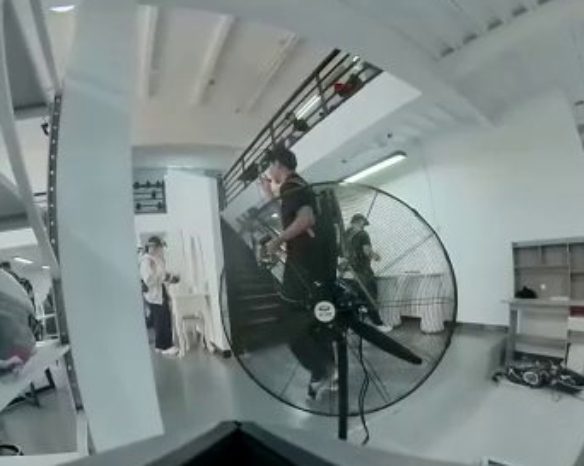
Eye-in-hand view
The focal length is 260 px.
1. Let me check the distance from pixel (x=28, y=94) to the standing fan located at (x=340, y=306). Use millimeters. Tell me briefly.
About 1230 millimeters apart.
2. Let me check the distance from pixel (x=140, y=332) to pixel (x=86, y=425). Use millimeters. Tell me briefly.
About 343 millimeters apart.
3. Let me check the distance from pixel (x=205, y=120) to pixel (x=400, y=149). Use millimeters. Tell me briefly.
About 4217 millimeters apart.
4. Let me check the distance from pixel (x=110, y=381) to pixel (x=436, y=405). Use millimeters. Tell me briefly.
About 2055 millimeters apart.
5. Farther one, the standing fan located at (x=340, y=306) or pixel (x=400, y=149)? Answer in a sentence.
Pixel (x=400, y=149) is more distant.
